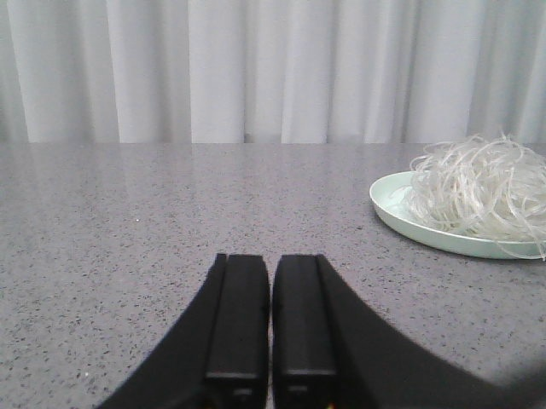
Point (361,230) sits 15.3 inches from the camera.
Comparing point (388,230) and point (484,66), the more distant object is point (484,66).
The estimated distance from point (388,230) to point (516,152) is 5.0 inches.
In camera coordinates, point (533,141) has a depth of 28.9 inches.
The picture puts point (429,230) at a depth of 13.4 inches.
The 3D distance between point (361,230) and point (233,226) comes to 4.7 inches.
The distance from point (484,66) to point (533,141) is 6.3 inches.
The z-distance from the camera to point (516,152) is 14.2 inches.
